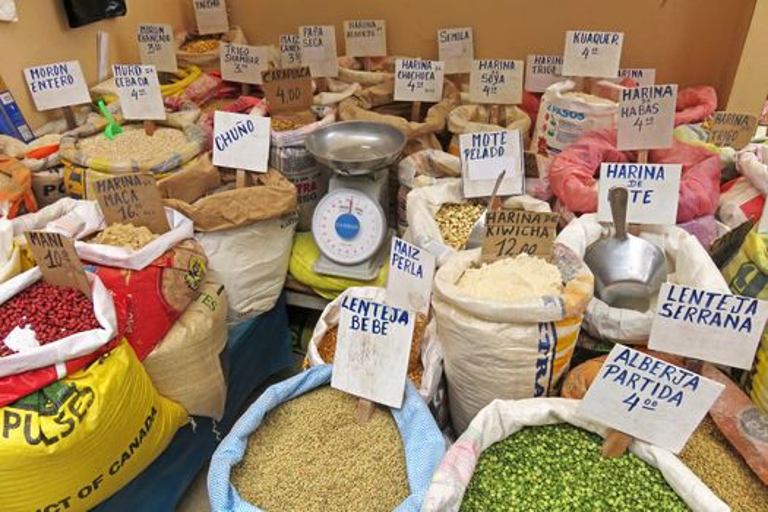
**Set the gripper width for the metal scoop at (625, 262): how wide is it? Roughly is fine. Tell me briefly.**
17 centimeters

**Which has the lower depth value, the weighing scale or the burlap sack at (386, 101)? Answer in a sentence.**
Pretty sure it's the weighing scale.

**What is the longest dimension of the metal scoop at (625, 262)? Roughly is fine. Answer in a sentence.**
It's about 29 centimeters long.

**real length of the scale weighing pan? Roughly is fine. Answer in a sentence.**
It measures roughly 28 centimeters.

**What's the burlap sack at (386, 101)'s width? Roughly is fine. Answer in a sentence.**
I'd say 33 centimeters.

